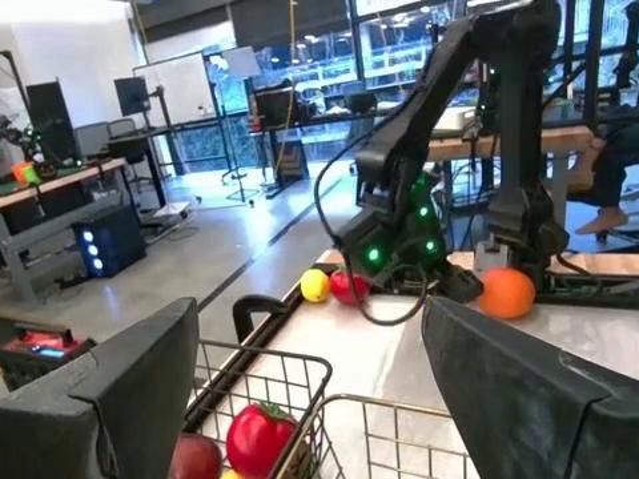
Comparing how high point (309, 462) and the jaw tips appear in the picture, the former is lower.
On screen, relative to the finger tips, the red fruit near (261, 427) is lower.
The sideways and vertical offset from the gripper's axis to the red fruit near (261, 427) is 2 cm to the left and 23 cm down.
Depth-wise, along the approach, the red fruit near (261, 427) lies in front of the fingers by 21 cm.
